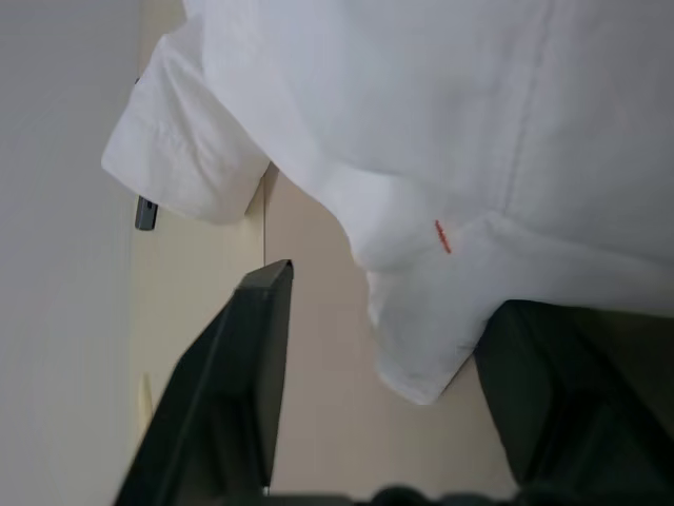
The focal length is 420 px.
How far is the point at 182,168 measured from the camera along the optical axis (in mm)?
200

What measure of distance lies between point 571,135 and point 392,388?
73mm

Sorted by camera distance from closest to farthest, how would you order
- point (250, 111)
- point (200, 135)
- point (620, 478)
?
point (620, 478) → point (250, 111) → point (200, 135)

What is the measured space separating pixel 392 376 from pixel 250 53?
0.111 meters

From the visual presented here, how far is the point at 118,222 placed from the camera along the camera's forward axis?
49.9 centimetres

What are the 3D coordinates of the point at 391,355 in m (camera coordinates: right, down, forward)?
(0.014, 0.026, 0.104)

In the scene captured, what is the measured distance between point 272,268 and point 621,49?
7.7 centimetres

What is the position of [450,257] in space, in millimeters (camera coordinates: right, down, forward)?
(23, 1, 82)

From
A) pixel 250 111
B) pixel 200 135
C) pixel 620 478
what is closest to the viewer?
pixel 620 478

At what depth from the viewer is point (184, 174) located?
20.1cm

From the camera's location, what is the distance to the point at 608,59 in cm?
6.4

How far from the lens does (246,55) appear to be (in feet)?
0.454

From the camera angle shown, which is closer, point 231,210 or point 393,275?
point 393,275

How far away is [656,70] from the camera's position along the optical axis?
0.203 feet

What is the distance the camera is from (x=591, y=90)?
2.68 inches

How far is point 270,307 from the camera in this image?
71 mm

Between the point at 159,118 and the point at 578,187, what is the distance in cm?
18.3

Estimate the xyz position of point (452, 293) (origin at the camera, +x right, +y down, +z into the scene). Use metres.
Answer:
(0.023, 0.008, 0.082)

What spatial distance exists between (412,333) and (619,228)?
0.046m

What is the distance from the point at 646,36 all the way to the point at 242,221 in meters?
0.192

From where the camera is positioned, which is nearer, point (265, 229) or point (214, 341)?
point (214, 341)

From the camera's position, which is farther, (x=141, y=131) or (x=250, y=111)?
(x=141, y=131)

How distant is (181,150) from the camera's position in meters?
0.197
